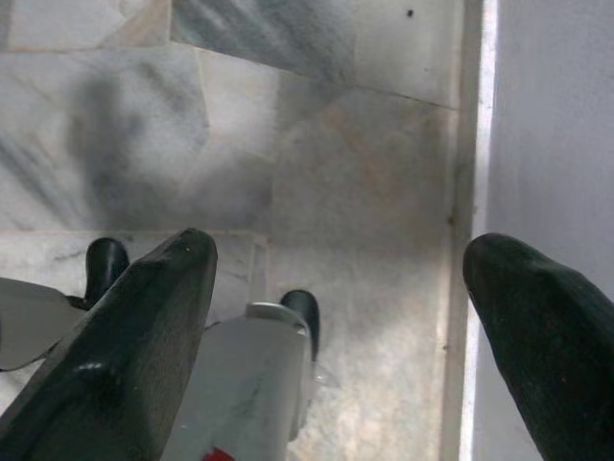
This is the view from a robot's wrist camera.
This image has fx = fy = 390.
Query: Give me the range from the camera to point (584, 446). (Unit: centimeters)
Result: roughly 6.2 cm
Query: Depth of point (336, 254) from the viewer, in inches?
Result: roughly 24.8 in
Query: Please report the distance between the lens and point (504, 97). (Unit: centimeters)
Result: roughly 50.6 cm
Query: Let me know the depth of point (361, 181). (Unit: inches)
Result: roughly 24.9 in
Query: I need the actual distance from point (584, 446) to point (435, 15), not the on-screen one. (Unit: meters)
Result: roughly 0.703 m
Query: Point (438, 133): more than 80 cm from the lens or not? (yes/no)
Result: no
